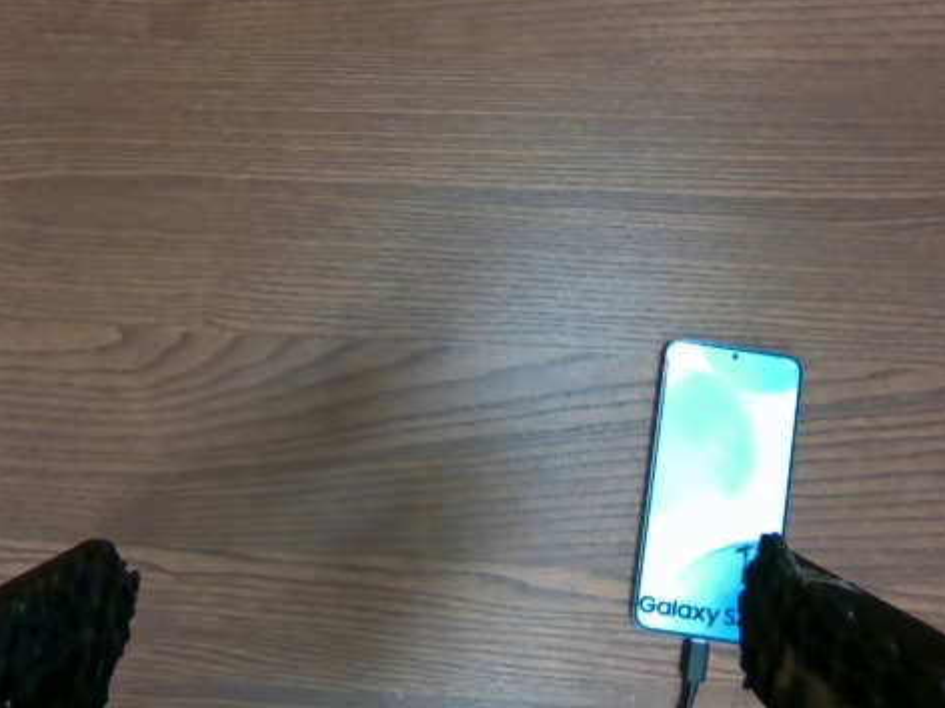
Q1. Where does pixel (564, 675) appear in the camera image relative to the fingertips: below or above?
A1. below

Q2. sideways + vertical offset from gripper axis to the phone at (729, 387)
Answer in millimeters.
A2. right 156 mm; down 102 mm

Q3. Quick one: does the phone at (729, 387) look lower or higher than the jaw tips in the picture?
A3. higher

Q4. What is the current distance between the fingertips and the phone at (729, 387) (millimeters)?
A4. 303 mm

